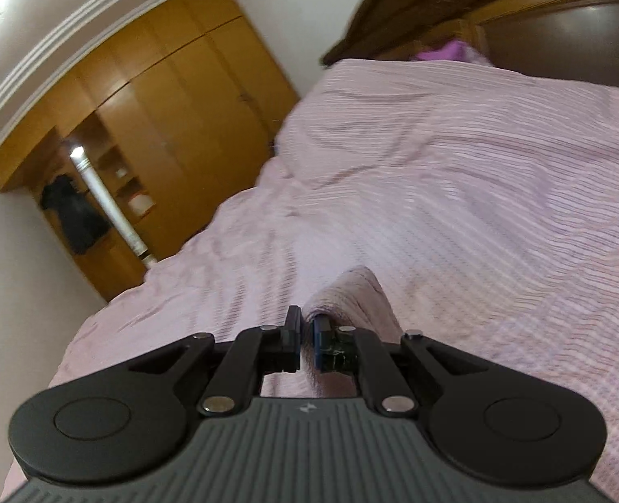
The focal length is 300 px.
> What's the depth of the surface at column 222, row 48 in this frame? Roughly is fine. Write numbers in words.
Seven feet
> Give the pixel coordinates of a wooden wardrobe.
column 155, row 109
